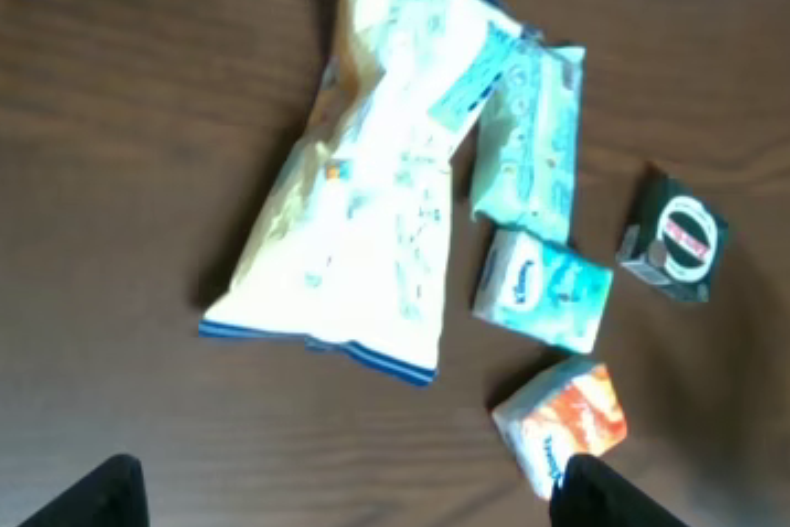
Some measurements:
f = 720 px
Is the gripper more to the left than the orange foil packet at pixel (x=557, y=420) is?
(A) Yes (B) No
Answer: A
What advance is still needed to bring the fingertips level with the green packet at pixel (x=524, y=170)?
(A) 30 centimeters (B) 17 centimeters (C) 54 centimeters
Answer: A
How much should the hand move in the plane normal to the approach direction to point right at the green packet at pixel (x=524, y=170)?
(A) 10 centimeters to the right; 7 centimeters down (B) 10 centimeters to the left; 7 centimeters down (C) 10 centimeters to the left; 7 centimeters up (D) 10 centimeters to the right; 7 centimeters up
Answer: A
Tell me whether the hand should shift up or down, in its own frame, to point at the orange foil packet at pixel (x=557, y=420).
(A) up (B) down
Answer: B
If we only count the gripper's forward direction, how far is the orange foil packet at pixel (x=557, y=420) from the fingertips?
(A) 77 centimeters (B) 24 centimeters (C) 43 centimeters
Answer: B
